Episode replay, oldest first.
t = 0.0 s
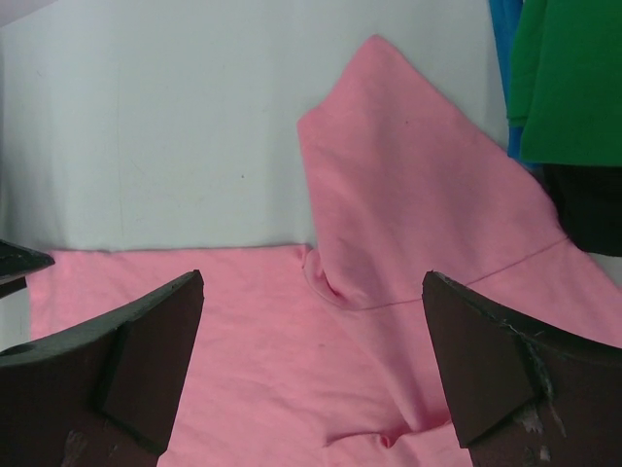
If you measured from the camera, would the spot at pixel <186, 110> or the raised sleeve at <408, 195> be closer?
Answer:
raised sleeve at <408, 195>
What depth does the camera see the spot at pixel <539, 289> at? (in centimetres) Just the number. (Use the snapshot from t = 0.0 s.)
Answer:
22.7
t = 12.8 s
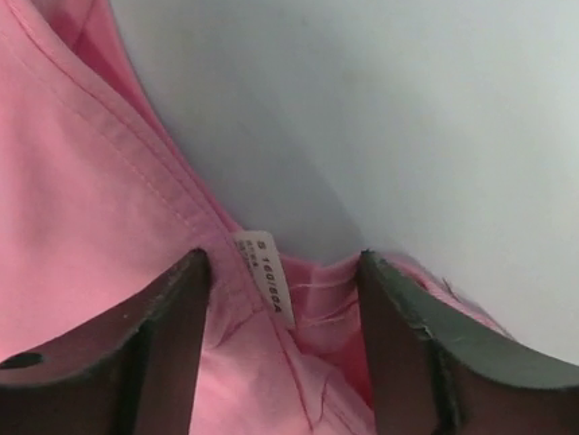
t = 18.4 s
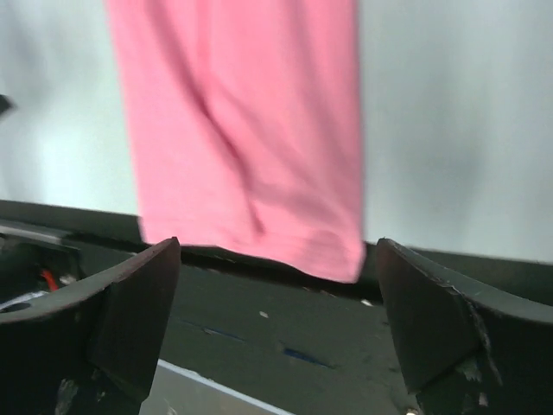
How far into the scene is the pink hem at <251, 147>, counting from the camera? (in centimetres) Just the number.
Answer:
23.8
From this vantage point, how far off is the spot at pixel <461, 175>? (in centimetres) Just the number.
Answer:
18.4
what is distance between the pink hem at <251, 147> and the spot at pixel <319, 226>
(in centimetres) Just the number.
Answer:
7.3
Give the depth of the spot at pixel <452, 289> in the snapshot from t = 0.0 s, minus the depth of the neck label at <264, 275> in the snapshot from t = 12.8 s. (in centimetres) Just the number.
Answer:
-2.7
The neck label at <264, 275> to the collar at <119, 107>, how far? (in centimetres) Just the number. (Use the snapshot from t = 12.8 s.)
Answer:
5.9
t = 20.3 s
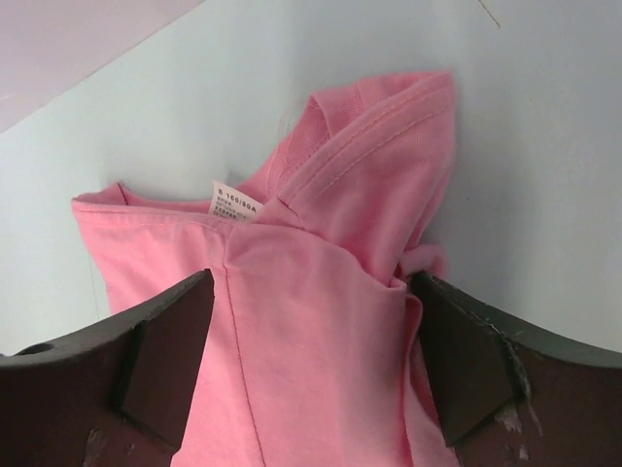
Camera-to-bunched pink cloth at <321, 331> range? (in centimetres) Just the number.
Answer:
14.5
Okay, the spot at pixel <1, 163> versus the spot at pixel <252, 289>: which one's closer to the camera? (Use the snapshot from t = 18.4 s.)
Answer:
spot at pixel <252, 289>
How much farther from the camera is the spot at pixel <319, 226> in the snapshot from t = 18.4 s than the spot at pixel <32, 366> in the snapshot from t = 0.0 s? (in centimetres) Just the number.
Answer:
16.2
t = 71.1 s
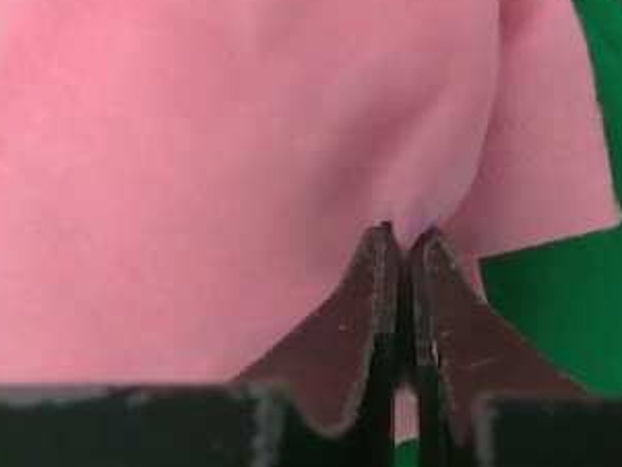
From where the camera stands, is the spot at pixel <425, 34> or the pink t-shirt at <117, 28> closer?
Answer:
spot at pixel <425, 34>
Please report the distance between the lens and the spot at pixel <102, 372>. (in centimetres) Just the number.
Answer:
17.3
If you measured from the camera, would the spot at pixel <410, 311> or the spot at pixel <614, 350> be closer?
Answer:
spot at pixel <410, 311>
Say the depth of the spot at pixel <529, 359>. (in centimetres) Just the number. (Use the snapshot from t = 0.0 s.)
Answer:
7.6
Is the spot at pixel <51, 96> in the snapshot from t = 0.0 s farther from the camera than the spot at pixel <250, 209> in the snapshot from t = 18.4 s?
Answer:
yes
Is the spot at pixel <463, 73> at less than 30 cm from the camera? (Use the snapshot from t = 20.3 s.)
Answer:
yes
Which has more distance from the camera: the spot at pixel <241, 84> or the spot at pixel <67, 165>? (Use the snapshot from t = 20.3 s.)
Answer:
spot at pixel <67, 165>
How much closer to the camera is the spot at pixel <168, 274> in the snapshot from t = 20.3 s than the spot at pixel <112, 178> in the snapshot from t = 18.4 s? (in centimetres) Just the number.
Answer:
13.7
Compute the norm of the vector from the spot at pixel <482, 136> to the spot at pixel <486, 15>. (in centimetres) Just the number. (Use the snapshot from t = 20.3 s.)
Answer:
4.4
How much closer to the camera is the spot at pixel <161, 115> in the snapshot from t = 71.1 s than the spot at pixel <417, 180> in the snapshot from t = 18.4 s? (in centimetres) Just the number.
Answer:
2.7
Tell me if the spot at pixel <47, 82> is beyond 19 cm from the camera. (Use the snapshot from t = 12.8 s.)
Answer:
no
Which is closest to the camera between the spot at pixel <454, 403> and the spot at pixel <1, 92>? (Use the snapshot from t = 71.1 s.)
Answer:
spot at pixel <454, 403>
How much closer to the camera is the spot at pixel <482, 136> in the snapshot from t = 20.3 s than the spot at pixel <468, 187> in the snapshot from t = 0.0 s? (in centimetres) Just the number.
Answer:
10.2
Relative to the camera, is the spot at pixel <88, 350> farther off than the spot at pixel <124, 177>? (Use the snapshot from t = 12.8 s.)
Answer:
no
